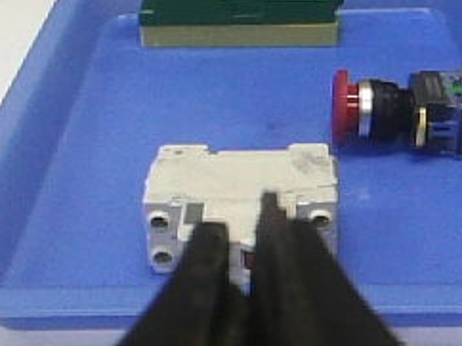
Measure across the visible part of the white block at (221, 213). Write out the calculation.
Actual span ≈ 7.5 cm
Opposite edges: (146, 213), (336, 213)
Span in the image = 336 - 146 = 190 px
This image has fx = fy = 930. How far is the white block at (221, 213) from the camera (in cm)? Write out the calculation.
Depth = focal length · actual span / span in the image = 930 · 7.5 / 190 = 36.7 cm
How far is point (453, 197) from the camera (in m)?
0.421
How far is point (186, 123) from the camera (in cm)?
48.6
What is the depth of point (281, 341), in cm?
9.2
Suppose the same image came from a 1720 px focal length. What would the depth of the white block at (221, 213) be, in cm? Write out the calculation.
Depth = focal length · actual span / span in the image = 1720 · 7.5 / 190 = 67.9 cm
